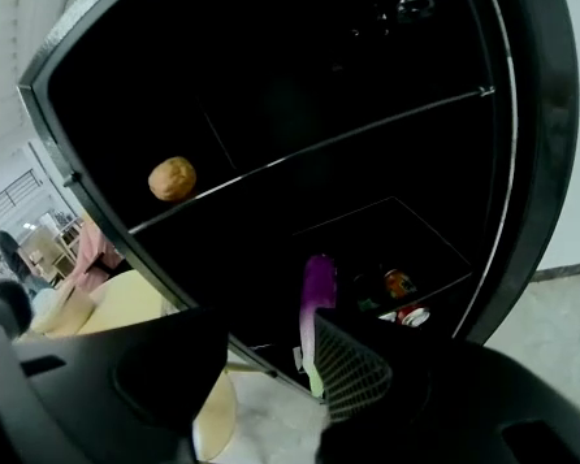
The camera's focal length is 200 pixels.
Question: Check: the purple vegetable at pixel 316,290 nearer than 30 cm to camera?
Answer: yes

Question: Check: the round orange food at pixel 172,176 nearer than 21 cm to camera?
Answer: yes

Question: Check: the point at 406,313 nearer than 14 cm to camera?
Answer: no

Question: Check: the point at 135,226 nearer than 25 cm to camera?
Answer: yes

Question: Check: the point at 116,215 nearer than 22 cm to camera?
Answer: yes

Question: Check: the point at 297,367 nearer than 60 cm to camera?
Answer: yes

